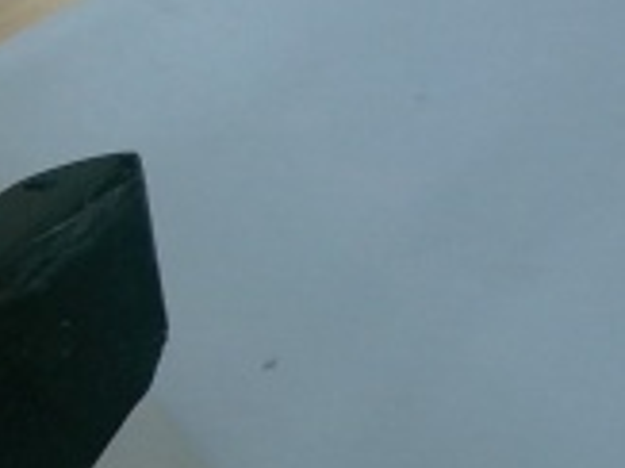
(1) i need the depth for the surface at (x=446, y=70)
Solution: 32 cm.
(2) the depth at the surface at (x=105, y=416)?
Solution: 9 cm.
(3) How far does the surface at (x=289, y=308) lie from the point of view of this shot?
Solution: 29 cm.
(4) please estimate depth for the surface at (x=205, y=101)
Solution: 33 cm.
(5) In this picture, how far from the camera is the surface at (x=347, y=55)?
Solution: 33 cm.
